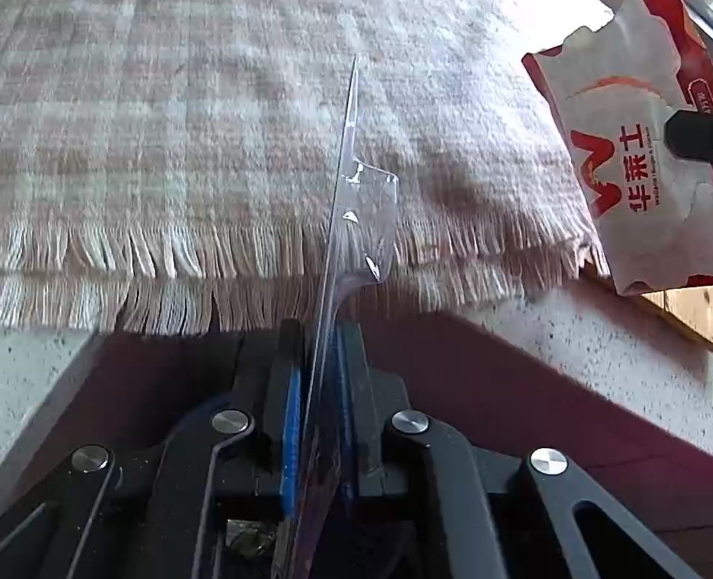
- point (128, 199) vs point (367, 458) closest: point (367, 458)
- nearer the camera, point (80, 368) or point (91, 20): point (80, 368)
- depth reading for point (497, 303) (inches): 9.0
